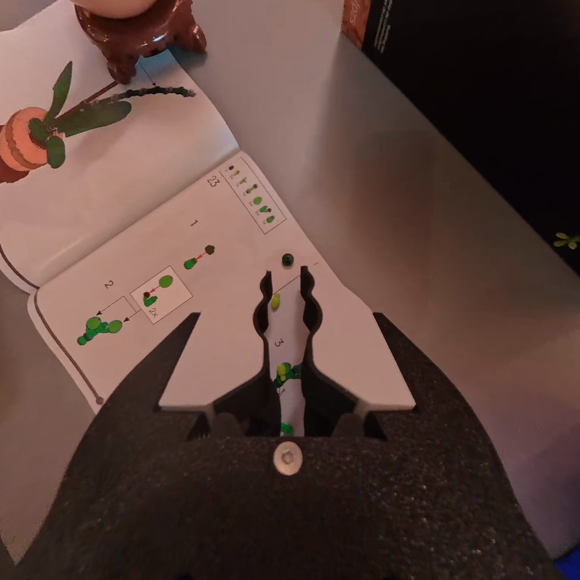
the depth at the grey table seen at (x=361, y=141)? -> 7in.
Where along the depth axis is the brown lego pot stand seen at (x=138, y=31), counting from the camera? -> 6in.
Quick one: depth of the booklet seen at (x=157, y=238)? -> 7in.
